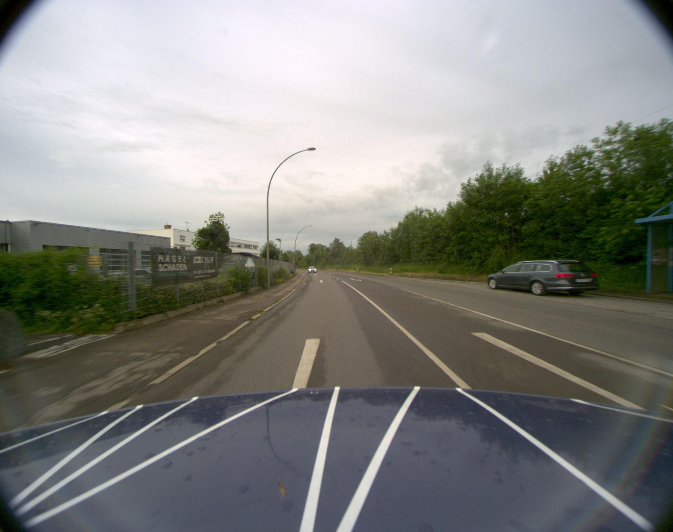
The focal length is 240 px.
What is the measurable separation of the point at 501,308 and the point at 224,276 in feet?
37.2

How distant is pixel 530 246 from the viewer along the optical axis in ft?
57.4

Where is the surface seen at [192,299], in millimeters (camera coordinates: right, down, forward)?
(-4943, 1036, 8043)

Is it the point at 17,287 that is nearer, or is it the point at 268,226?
the point at 17,287

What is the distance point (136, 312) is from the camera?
5815mm

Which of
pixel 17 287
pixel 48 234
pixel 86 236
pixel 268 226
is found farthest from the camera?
pixel 86 236

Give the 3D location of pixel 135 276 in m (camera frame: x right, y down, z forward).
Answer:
(-4.95, 0.18, 5.78)

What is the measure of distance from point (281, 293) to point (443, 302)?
9351 mm

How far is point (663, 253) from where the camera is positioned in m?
9.05

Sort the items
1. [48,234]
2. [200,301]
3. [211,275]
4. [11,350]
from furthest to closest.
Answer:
1. [48,234]
2. [211,275]
3. [200,301]
4. [11,350]

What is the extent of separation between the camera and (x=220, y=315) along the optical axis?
8.18 meters

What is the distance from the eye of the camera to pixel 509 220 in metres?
17.5

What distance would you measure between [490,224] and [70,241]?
41329 mm

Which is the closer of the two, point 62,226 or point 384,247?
point 62,226

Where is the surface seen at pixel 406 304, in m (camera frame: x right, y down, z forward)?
(2.80, 1.46, 9.55)

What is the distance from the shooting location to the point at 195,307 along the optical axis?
8.19 metres

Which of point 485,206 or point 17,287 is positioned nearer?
point 17,287

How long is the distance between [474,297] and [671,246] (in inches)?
272

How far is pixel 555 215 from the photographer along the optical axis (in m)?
15.1

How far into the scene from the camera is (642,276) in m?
10.7

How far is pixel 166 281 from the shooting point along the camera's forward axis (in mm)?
6807

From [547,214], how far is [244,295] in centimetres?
1919

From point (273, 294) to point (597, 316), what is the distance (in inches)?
525
